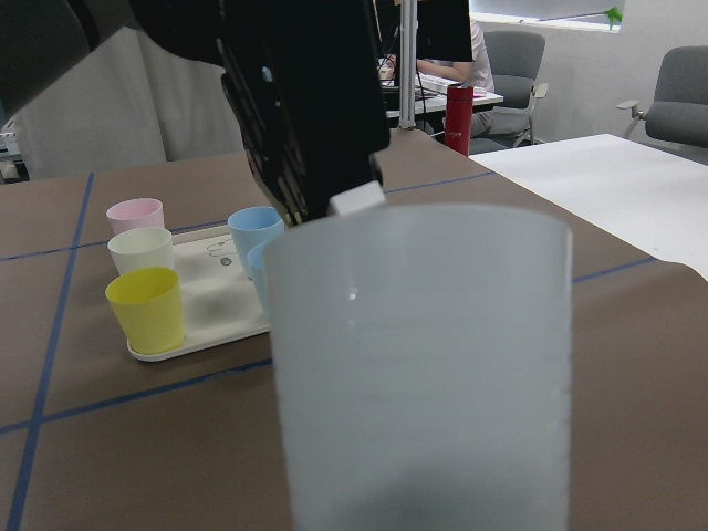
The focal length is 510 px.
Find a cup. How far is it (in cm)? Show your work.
Position in the image: (156, 331)
Edges: (139, 269), (151, 353)
Size in the image = √((151 - 139)² + (353 - 269)²) = 85 px
True size ≈ 9.7 cm
Depth = focal length × true size / size in the image = 510 × 9.7 / 85 = 58.2 cm
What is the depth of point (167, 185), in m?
1.076
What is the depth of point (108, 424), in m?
0.498
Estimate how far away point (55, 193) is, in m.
1.059
